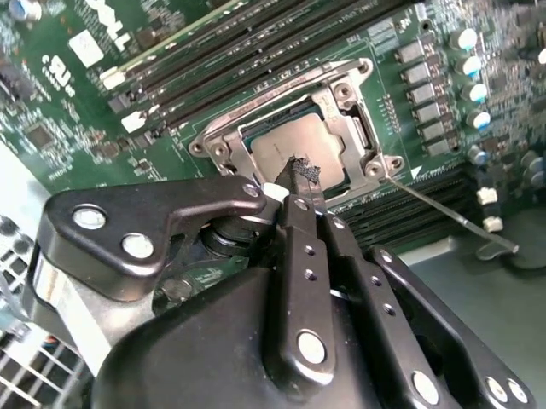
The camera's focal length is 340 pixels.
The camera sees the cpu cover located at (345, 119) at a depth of 0.167m.
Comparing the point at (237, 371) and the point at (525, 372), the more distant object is the point at (525, 372).
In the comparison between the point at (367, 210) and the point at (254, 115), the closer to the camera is the point at (254, 115).
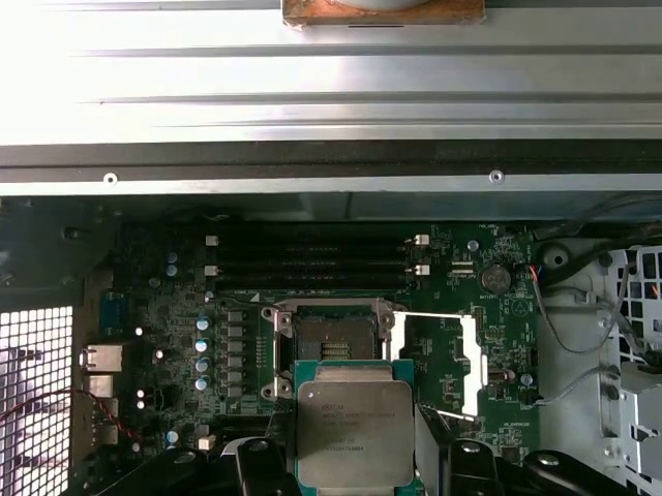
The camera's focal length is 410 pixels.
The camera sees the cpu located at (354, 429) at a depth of 0.145m.
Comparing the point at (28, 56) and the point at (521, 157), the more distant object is the point at (28, 56).
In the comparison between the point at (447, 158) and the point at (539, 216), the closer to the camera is the point at (447, 158).
